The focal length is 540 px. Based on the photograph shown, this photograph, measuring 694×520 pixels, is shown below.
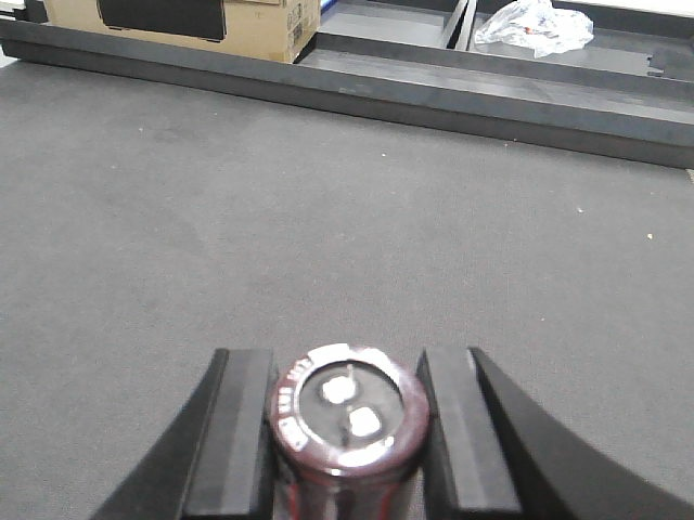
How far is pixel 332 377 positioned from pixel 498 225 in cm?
68.9

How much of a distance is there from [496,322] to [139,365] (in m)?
0.387

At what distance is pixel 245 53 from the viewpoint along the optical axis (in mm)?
959

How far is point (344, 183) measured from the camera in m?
0.806

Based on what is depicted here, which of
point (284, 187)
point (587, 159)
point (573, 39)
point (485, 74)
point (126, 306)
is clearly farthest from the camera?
point (573, 39)

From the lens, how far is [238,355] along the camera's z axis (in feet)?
0.361

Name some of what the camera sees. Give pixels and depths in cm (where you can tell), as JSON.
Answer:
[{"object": "crumpled plastic bag", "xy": [534, 24]}, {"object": "cylindrical capacitor", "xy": [347, 410], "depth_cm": 9.7}]

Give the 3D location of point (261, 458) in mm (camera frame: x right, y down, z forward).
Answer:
(-13, 34, 85)

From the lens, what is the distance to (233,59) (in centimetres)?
93.6

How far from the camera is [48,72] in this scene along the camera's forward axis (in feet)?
3.325

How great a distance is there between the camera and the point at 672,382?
565 mm

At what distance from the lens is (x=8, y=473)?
43.6cm

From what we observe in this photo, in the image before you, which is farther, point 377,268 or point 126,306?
point 377,268

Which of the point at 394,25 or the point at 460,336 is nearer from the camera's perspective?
the point at 460,336

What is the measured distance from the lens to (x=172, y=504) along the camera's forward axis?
73 millimetres

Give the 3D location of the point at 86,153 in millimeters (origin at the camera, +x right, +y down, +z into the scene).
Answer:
(-391, -134, 810)

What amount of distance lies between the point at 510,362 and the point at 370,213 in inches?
11.26

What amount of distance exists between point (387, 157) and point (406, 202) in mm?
122
